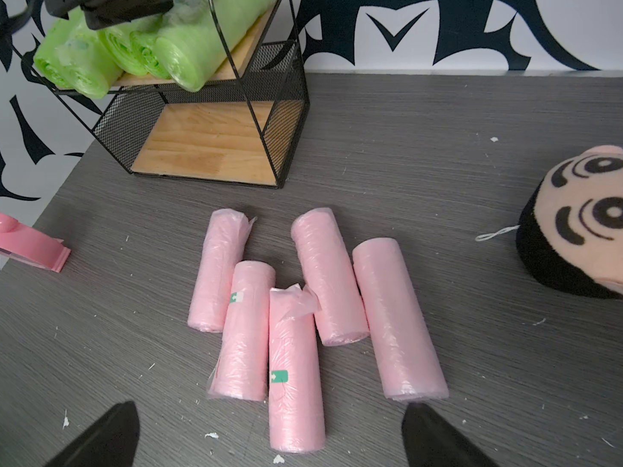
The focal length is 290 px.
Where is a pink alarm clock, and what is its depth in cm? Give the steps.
Location: (13, 243)
Edges: (3, 255), (18, 221)
Span in the image = sqrt((18 - 3)^2 + (255 - 221)^2) = 37 px
Real span ≈ 5.4 cm
Depth = focal length * real span / span in the image = 290 * 5.4 / 37 = 42.3 cm
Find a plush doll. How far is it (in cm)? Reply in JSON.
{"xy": [614, 224], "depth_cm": 20.0}
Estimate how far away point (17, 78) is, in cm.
53.8
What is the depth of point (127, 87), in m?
0.325
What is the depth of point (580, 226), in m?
0.213
